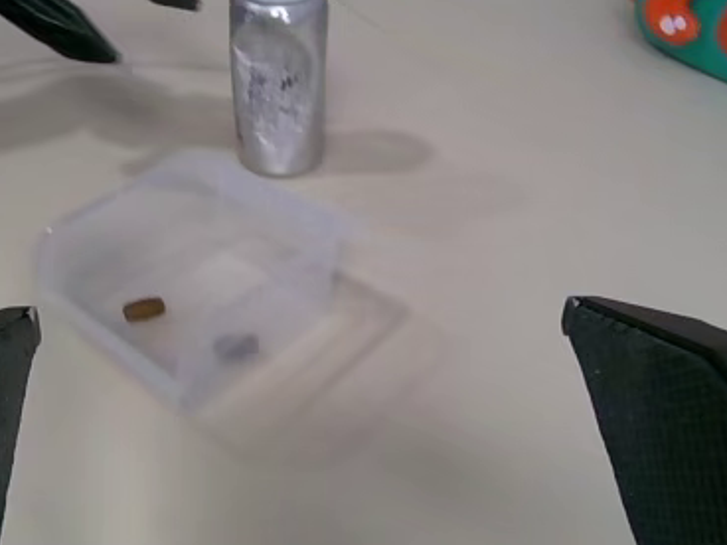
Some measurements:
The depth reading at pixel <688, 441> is 8 centimetres.
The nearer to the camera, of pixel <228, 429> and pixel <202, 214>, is pixel <228, 429>.
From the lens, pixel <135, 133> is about 47 centimetres away.
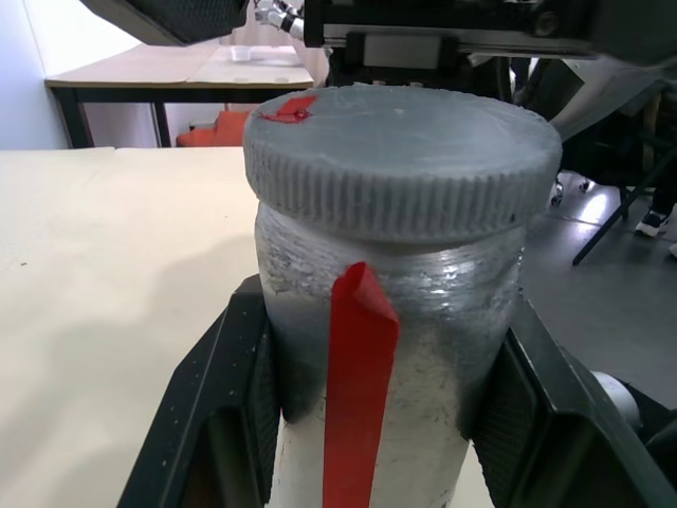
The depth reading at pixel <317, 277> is 6 centimetres.
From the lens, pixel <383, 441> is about 7 centimetres away.
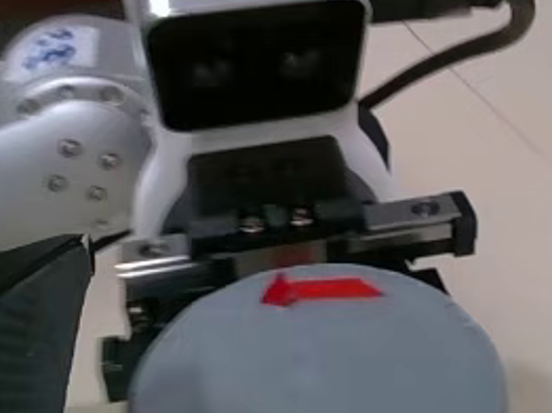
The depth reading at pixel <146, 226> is 20 centimetres.
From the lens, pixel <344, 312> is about 12 centimetres away.
